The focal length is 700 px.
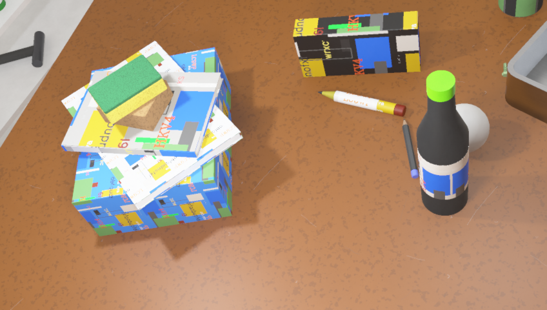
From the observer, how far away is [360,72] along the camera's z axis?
1.074m

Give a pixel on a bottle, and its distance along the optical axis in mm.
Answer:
(443,148), 792 mm

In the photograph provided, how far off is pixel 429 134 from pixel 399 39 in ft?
0.850

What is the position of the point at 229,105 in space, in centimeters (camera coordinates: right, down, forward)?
(-6.8, -7.7, 108.9)

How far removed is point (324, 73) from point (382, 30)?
12.9cm

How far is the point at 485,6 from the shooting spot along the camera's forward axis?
1105 mm

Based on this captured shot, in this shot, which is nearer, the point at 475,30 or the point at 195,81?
the point at 195,81

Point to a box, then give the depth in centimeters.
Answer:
(358, 44), 102.4 centimeters

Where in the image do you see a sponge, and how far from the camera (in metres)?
(127, 88), 0.908 metres

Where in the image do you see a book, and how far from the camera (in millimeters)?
(169,130), 931 millimeters

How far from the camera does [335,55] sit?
104.9cm

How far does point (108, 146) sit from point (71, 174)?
180 millimetres

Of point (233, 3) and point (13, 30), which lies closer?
point (233, 3)

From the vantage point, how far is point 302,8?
47.01 inches

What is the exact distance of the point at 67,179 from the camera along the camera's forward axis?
1.081m

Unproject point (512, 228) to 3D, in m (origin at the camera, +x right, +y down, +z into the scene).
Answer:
(0.301, 0.093, 0.874)

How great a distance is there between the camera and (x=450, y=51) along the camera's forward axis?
106.7 centimetres

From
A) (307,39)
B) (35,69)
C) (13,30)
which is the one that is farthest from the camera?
(13,30)

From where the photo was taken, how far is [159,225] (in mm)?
986

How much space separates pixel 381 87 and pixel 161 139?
0.348 meters

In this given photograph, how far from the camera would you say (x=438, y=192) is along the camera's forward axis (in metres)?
0.863
